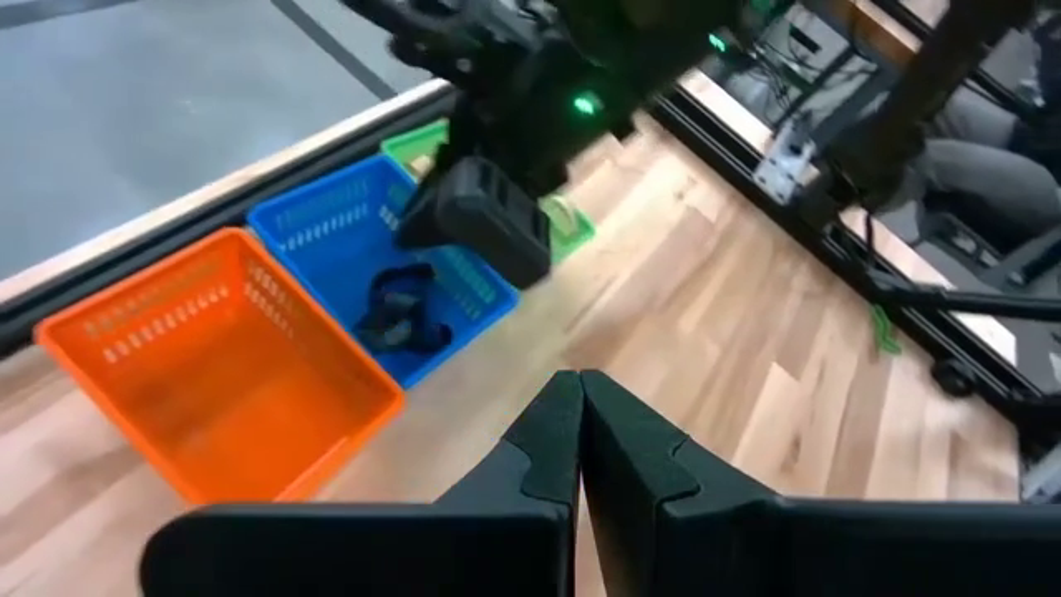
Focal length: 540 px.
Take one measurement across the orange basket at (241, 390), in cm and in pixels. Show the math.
Real size ≈ 15.2 cm
Edges: (131, 277), (326, 478)
Size in the image = √((326 - 131)² + (478 - 277)²) = 280 px
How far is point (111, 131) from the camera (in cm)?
131.0
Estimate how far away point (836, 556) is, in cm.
3.6
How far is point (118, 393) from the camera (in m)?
0.306
